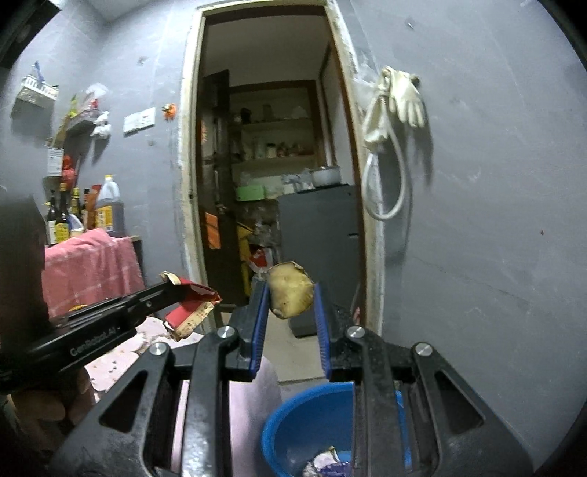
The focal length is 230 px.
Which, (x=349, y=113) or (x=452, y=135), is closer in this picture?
(x=452, y=135)

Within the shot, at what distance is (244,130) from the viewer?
1996mm

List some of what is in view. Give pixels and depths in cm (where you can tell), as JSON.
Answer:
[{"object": "blue bin", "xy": [307, 433]}, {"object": "open doorway", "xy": [271, 184], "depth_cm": 212.8}, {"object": "yellowish-brown peel scrap", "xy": [290, 293], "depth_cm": 12.1}]

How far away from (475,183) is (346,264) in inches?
34.78

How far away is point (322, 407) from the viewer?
369 mm

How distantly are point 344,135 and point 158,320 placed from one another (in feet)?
5.155

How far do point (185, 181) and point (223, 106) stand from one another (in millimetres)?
1120

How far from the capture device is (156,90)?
0.724 meters

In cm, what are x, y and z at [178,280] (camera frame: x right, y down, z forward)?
(-8.9, 3.9, 16.4)

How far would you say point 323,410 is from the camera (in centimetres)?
37.0

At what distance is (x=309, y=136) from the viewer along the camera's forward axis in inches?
79.90

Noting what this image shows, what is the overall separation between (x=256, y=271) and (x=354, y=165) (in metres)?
1.139

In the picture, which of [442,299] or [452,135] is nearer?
[452,135]

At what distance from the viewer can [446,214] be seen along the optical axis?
21.20 inches

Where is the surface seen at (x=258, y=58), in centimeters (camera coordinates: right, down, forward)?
(-26.4, -151.4, 150.7)

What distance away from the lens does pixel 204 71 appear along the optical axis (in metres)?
0.857

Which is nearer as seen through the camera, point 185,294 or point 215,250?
point 185,294

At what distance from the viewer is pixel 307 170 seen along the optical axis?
6.939 ft
